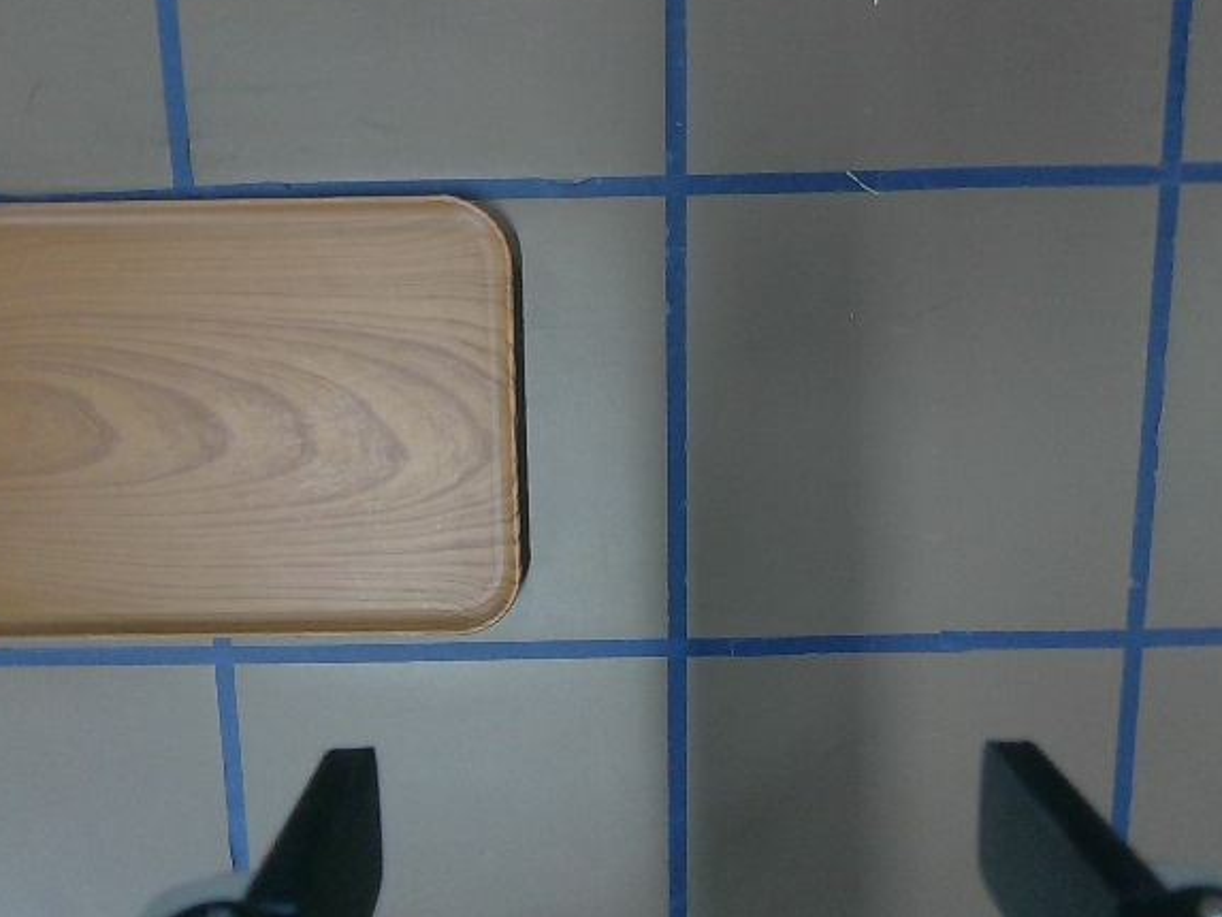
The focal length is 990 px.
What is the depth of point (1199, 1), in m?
0.471
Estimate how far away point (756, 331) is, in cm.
49.9
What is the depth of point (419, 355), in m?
0.500
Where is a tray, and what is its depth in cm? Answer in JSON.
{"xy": [203, 416], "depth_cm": 50.6}
